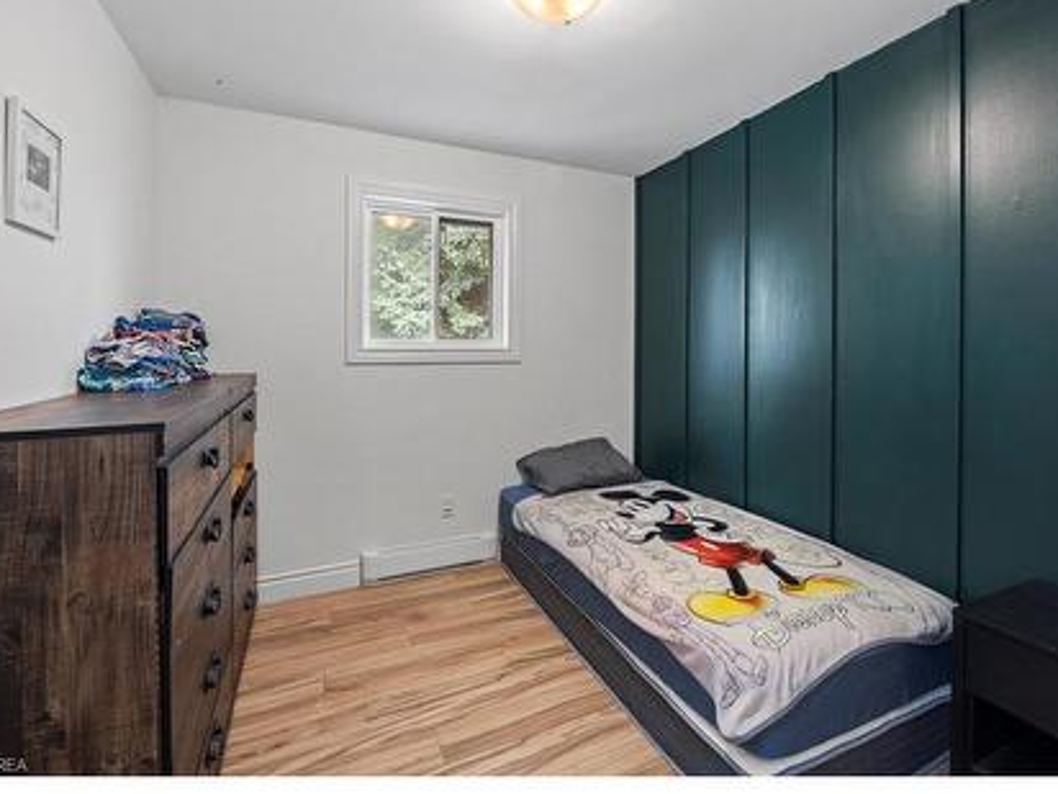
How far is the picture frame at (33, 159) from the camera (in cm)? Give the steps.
Edges: (23, 102), (23, 229)
Real span ≈ 32.3 cm
Span in pixels = 229 − 102 = 127 px
Focal length ≈ 500 px
Distance = focal length × real span ÷ span in pixels = 500 × 32.3 ÷ 127 = 127.2 cm
